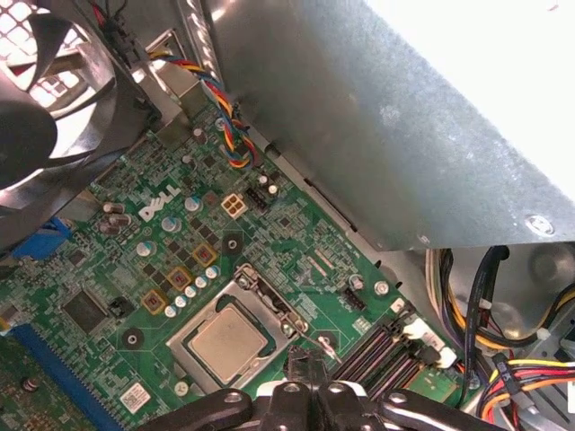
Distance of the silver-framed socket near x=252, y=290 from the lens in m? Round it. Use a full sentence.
As far as I can tell, the silver-framed socket near x=252, y=290 is 0.20 m from the camera.

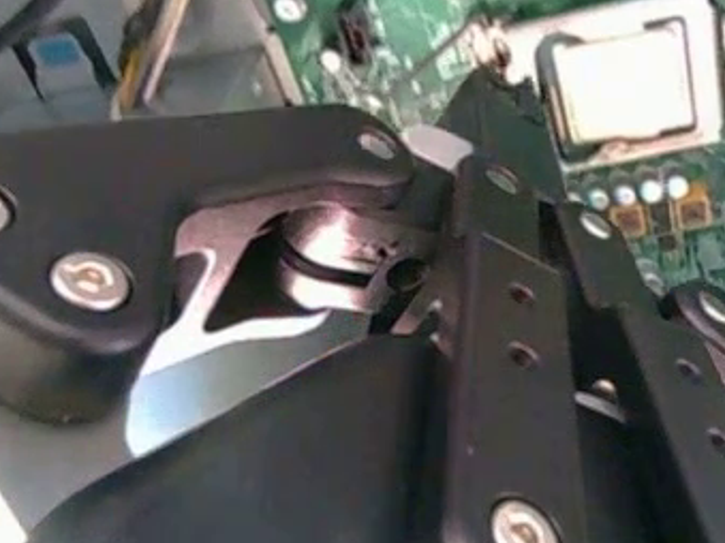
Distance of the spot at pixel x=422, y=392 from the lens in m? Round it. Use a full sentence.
As far as I can tell, the spot at pixel x=422, y=392 is 0.08 m from the camera.

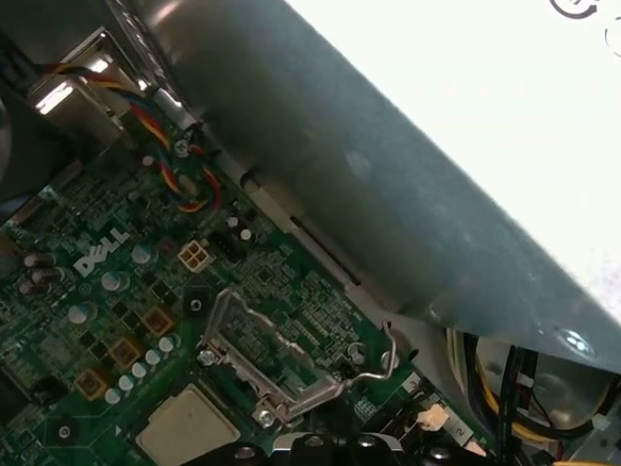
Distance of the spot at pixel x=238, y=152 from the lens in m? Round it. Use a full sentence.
As far as I can tell, the spot at pixel x=238, y=152 is 0.18 m from the camera.

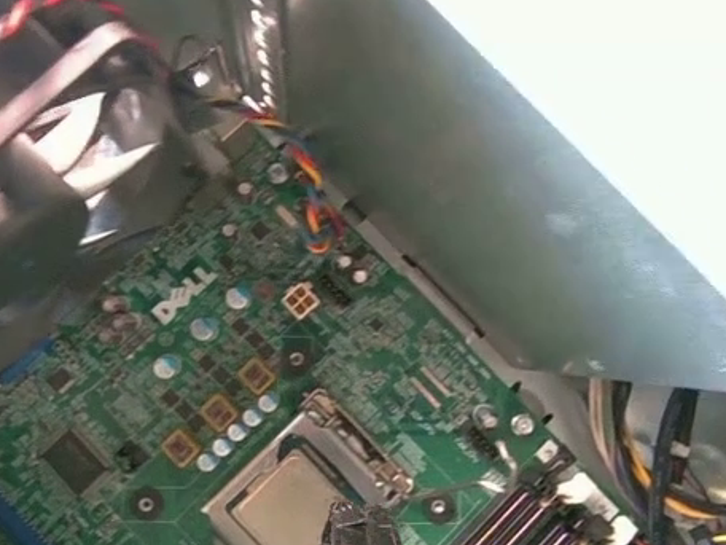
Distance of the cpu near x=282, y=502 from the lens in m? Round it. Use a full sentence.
As far as I can tell, the cpu near x=282, y=502 is 0.22 m from the camera.

